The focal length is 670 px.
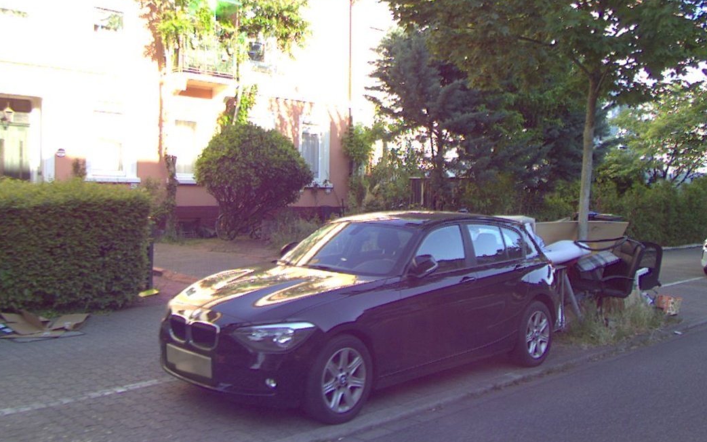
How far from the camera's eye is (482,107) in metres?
13.8

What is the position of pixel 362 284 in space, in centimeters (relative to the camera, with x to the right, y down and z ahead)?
(6, 44, 497)

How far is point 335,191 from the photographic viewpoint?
22294mm

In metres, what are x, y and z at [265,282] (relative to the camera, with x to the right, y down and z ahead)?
(-0.68, 0.45, 5.07)

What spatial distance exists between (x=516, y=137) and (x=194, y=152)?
911 centimetres

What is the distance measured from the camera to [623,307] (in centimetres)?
918

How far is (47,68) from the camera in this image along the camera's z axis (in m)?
15.1

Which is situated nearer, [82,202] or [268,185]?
[82,202]

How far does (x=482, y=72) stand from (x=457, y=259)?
16.1ft

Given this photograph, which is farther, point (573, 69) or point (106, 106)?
point (106, 106)

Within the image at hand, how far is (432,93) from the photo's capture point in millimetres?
13914

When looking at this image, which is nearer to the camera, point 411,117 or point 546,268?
point 546,268

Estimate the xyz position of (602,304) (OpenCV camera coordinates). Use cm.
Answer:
(301, 97, 875)

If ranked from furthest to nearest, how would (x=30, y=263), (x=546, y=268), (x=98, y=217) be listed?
(x=98, y=217), (x=30, y=263), (x=546, y=268)

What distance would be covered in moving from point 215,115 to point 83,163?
179 inches

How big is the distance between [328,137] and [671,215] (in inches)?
471

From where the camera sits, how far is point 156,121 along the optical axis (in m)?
17.2

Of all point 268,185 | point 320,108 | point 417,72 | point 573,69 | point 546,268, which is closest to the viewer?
point 546,268

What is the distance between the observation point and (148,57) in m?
17.0

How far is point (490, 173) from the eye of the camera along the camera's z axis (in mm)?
14019

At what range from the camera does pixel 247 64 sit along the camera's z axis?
19.4 m

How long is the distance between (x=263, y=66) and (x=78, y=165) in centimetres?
685

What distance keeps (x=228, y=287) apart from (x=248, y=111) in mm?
14175
